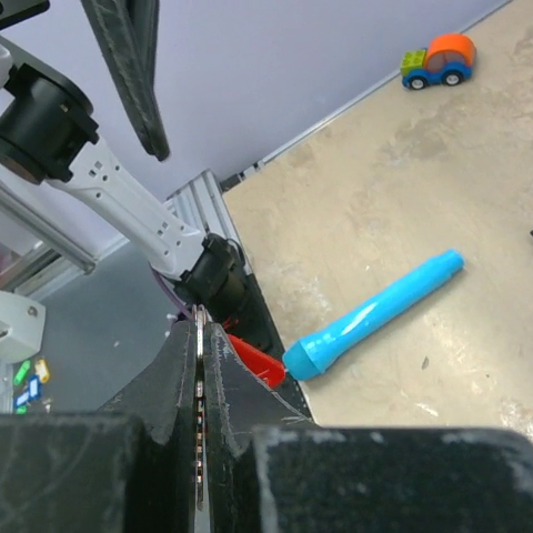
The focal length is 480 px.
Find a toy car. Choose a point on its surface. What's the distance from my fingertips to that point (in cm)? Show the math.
Where the fingertips would meet: pixel (199, 358), depth ≈ 14.8 cm
Toy car: pixel (440, 63), depth ≈ 68.7 cm
Forward = object depth − fingertip depth = 68.7 − 14.8 = 53.9 cm
Right of the fingertips ≈ 33.9 cm
Down from the fingertips ≈ -32.7 cm
Straight-line distance = √(forward² + right² + down²) = √(53.9² + 33.9² + (-32.7)²) = 71.6 cm
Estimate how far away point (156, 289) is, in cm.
81.8
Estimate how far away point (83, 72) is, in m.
0.714
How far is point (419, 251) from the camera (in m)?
0.600
